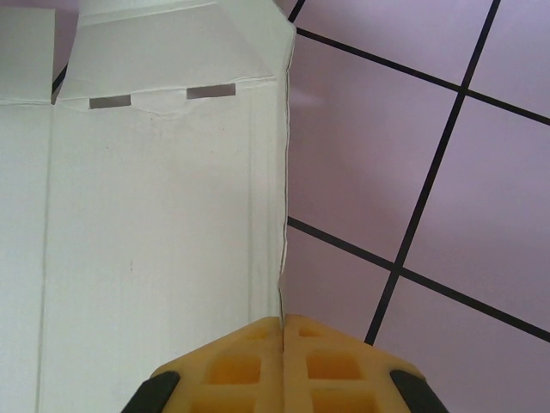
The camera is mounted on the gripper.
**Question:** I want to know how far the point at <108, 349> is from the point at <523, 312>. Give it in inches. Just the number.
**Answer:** 7

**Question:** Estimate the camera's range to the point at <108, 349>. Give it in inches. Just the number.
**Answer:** 5

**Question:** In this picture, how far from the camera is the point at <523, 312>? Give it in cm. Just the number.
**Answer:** 14

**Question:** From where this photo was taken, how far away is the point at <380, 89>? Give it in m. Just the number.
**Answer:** 0.18

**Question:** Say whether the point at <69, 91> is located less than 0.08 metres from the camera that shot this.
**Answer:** No.

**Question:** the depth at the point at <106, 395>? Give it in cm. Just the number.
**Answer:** 13

